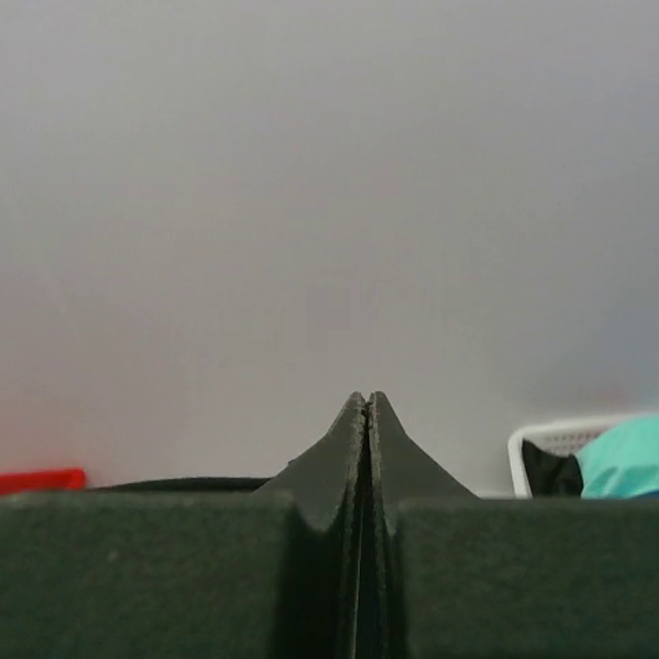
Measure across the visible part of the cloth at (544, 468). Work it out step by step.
Actual span ≈ 6.3 cm
Endpoints: (525, 468), (578, 468)
Span in pixels = 578 − 525 = 53 px
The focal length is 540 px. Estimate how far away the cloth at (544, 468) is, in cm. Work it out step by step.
Depth = focal length × actual span / span in pixels = 540 × 6.3 / 53 = 64.2 cm
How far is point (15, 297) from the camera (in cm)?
68.1
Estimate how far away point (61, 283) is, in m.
0.663
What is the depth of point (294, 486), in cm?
8.4
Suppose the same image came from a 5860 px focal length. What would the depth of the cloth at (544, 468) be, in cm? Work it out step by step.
Depth = focal length × actual span / span in pixels = 5860 × 6.3 / 53 = 696.6 cm
